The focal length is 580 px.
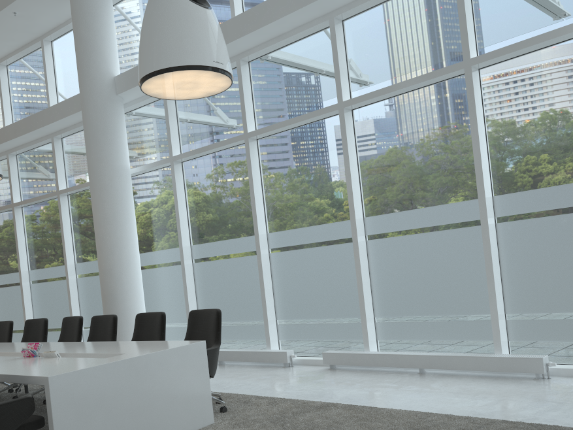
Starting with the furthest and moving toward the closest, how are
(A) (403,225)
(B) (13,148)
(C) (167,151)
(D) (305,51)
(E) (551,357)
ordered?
(B) (13,148), (C) (167,151), (D) (305,51), (A) (403,225), (E) (551,357)

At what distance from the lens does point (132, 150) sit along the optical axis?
9925mm

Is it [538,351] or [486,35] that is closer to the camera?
[538,351]

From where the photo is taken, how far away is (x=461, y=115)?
630 cm

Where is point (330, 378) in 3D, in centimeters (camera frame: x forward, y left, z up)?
(644, -50, -184)

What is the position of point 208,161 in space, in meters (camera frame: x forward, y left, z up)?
(8.83, 1.18, 0.80)

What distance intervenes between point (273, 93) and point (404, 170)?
2301 millimetres

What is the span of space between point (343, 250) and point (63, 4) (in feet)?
22.0

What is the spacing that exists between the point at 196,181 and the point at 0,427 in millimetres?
5721

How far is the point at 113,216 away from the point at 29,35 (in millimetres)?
4564

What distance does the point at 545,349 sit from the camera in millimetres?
5687

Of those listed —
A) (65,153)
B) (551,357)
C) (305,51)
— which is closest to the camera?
(551,357)

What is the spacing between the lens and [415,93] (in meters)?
6.66

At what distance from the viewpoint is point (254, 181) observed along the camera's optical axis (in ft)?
26.4

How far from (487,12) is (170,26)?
10.5 feet

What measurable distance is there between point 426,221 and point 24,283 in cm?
876

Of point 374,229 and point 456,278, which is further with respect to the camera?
point 374,229

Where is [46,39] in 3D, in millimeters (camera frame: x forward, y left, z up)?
(11217, 4544, 3308)

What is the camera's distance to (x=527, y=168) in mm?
5836

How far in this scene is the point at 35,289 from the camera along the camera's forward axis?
38.3ft

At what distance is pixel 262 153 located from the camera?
26.7 feet

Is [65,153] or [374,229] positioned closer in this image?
[374,229]

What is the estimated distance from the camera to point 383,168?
692 centimetres
